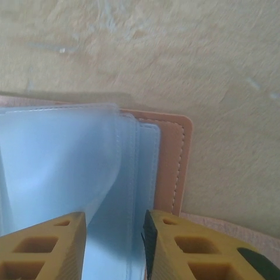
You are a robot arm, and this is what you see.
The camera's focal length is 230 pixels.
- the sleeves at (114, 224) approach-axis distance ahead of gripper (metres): 0.006
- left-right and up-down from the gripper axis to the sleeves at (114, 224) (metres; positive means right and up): (-0.001, -0.009)
